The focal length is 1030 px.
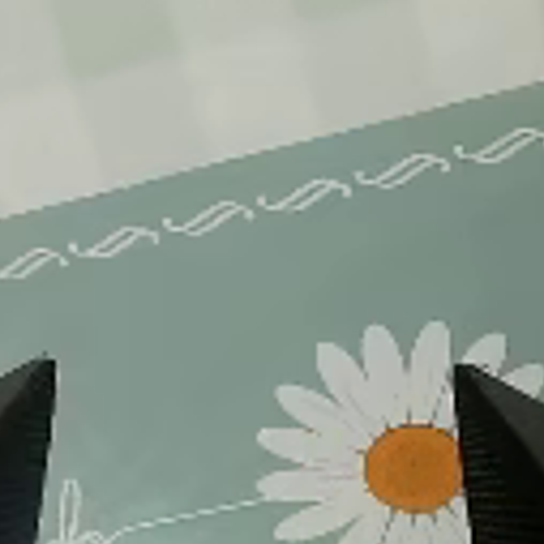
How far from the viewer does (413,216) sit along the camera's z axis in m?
0.359

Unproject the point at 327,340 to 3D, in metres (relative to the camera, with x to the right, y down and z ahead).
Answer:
(0.020, 0.025, 0.375)

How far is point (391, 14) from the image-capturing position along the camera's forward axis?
0.337m

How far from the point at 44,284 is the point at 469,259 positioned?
0.501 feet

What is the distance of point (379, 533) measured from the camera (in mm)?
399

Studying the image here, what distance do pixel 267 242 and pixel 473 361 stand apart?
0.284ft

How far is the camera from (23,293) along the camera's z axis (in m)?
0.376

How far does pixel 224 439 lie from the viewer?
1.281ft

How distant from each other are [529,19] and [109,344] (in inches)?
7.36

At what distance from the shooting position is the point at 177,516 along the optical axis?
15.84 inches

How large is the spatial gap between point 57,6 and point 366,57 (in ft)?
0.343

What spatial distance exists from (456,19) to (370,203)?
6.8cm

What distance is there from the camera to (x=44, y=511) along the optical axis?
40.4cm

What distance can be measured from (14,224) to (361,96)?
0.431 feet

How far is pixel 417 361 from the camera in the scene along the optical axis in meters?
0.376

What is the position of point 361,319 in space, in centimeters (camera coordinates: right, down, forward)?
(3.2, 1.7, 37.2)

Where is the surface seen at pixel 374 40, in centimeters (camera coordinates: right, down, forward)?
(3.4, -7.7, 34.0)

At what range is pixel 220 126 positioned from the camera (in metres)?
0.352
